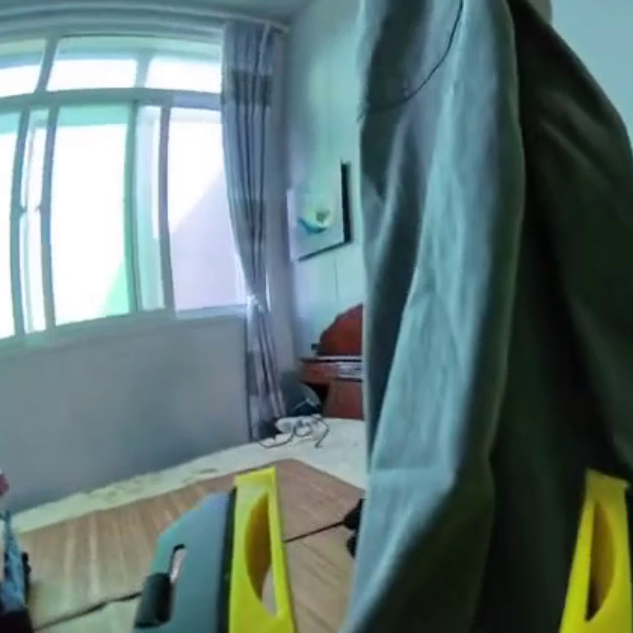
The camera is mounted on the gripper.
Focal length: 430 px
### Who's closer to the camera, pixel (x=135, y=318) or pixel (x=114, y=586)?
pixel (x=114, y=586)

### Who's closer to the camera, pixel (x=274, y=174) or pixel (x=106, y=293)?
pixel (x=106, y=293)

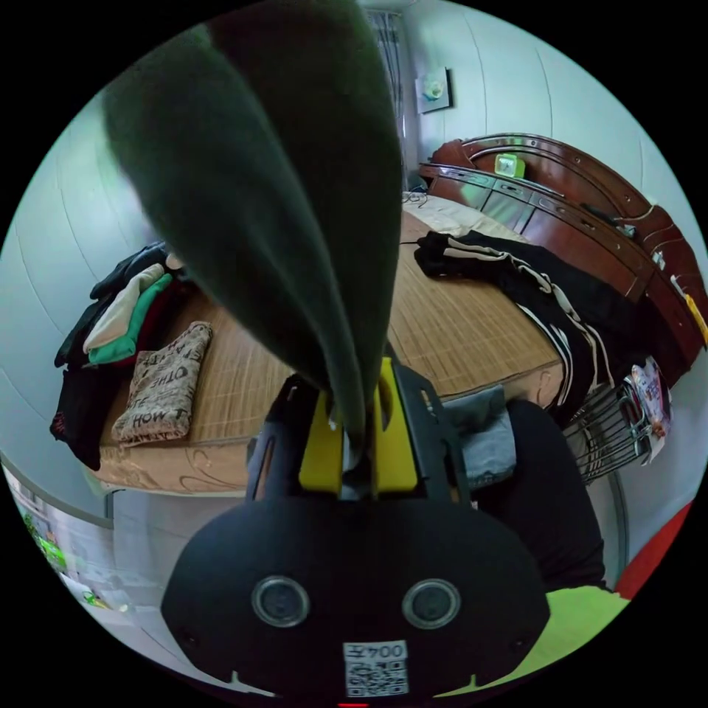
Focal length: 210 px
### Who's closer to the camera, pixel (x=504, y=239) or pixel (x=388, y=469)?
pixel (x=388, y=469)

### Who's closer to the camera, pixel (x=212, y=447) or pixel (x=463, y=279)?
pixel (x=212, y=447)

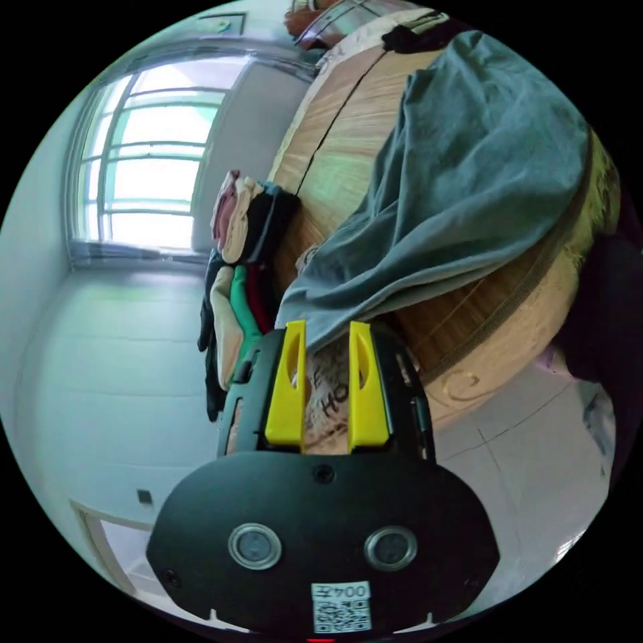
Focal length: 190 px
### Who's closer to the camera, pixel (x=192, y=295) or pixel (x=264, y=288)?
pixel (x=264, y=288)

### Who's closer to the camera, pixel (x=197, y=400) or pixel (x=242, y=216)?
pixel (x=242, y=216)

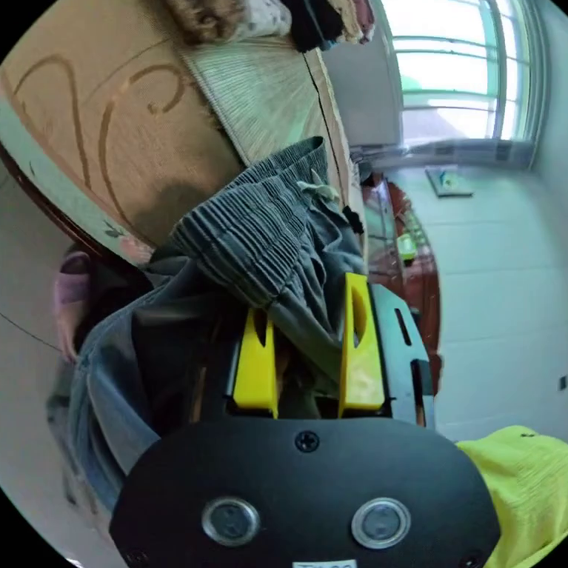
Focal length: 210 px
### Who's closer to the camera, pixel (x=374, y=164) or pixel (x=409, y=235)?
pixel (x=409, y=235)

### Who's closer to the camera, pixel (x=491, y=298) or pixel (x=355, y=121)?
pixel (x=491, y=298)

